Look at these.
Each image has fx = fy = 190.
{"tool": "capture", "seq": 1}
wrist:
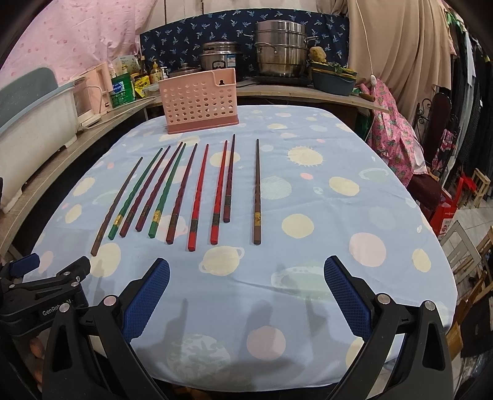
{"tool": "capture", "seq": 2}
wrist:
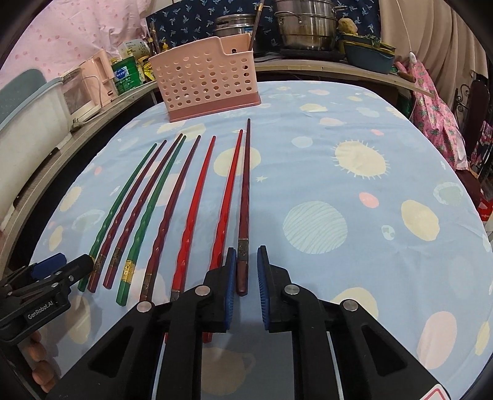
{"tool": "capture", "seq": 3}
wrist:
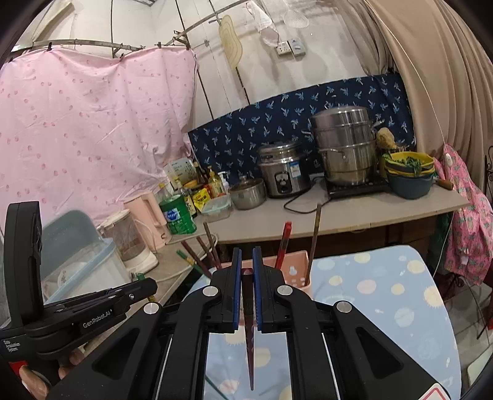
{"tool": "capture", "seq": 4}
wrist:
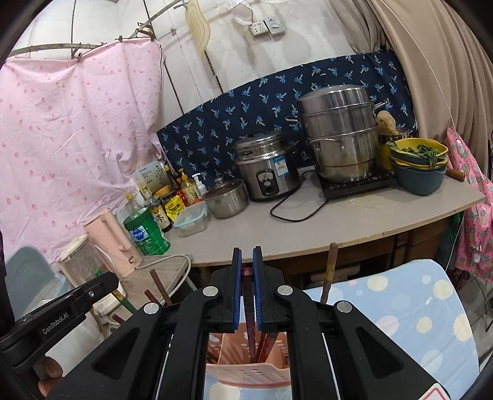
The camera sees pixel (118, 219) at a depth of 74.8 cm.
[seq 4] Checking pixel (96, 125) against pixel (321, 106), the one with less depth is pixel (321, 106).
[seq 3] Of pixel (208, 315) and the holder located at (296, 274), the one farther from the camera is the holder located at (296, 274).
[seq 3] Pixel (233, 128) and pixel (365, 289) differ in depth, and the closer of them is pixel (365, 289).
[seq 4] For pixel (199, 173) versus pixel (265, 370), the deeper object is pixel (199, 173).
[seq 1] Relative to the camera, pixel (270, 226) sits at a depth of 20.8 cm.
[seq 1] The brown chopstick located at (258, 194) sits 24.6 cm from the camera.
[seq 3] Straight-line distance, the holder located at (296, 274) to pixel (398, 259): 30.0 cm.
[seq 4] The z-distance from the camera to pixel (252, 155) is 71.4 cm.
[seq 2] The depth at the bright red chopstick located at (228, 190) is 17.5 cm.
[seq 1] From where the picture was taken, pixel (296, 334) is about 12.4 cm away.
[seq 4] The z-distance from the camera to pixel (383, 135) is 58.6 cm.
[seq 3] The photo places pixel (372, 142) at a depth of 63.0 cm.
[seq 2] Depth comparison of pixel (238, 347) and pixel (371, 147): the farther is pixel (371, 147).
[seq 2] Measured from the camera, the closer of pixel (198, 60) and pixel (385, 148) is pixel (385, 148).
